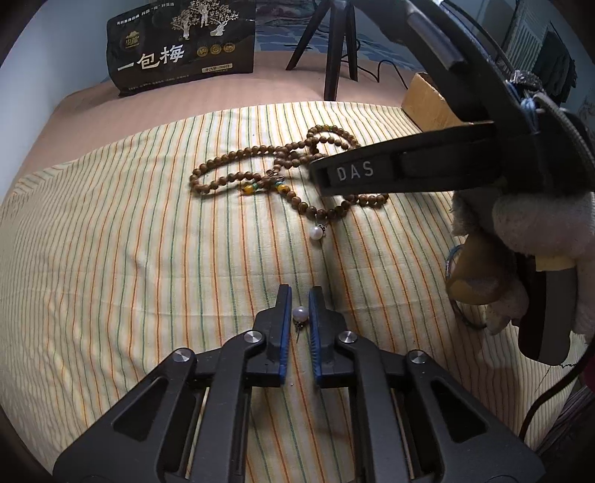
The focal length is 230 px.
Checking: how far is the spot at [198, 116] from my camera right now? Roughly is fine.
I'd estimate 0.20 m.
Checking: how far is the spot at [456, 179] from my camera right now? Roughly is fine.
I'd estimate 0.06 m.
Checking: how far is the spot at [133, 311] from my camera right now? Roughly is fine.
I'd estimate 0.10 m.
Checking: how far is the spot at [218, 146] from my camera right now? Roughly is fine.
I'd estimate 0.18 m.
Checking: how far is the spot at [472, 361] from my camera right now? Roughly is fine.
I'd estimate 0.11 m.
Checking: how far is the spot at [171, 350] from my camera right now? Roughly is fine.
I'd estimate 0.10 m.
